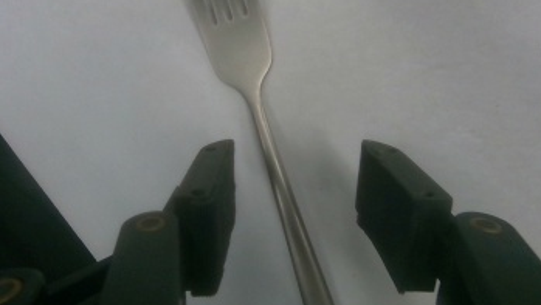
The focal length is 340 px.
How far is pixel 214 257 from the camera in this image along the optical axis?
0.076 meters

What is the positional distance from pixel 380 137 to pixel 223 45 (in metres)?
0.068

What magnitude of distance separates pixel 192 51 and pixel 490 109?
0.373 feet

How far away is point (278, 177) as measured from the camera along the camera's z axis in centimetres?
12.9

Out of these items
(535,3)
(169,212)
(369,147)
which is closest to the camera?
(169,212)

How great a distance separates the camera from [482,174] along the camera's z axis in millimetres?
127

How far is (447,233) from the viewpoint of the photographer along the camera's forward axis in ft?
0.231

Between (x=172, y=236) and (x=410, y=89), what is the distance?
101 mm

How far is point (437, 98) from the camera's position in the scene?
0.126 meters

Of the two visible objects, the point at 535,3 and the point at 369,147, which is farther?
the point at 535,3

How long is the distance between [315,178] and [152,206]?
65 mm

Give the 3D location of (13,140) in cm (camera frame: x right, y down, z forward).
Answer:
(-10.3, -0.5, 13.2)

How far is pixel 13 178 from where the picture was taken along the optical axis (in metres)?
0.133

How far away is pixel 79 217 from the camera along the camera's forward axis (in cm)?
13.4

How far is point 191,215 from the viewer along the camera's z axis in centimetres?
7.2

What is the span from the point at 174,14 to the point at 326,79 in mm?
63

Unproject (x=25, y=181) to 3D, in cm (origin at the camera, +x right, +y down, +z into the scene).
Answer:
(-9.8, 1.2, 13.3)

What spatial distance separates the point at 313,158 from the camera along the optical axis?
0.129m

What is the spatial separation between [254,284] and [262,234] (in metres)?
0.020

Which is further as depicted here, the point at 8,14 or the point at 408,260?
the point at 8,14

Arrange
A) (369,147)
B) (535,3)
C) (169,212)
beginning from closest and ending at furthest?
(169,212), (369,147), (535,3)

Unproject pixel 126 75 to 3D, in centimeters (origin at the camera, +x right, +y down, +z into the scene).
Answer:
(-5.6, -3.0, 12.8)

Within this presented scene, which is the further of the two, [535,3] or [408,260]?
[535,3]
